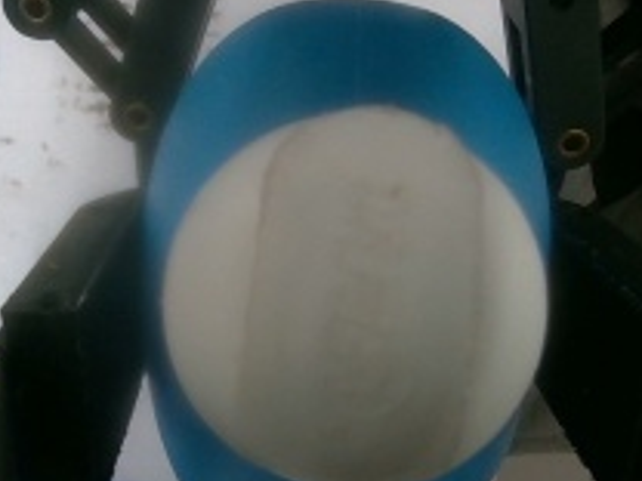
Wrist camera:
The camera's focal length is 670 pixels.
Input: How far away does the white cap at column 356, row 294 sit from the point where this was shot?
Output: 6.5 cm
Input: camera to point column 334, row 442 distance pls
Output: 6.9 cm
Input: Quick sanity check: point column 248, row 479 more than 20 cm out from the camera? (Y/N)
Output: N
Input: Please report the distance between the lens and point column 297, row 158.
Output: 6.4 cm
Input: Checking: how far is point column 492, row 266 from my camera right now?
Output: 6.7 cm
Input: What's the z-distance of point column 464, row 235 from the camera?
Output: 6.6 cm
